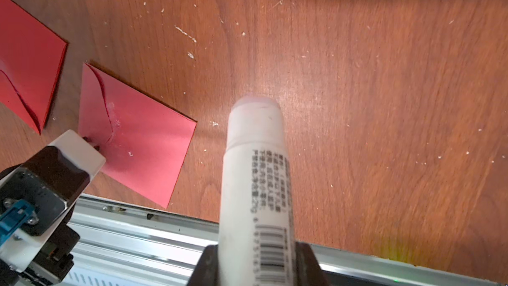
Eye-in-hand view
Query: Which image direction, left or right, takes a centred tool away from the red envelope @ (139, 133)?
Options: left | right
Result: right
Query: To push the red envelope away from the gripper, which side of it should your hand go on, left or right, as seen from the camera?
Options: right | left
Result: right
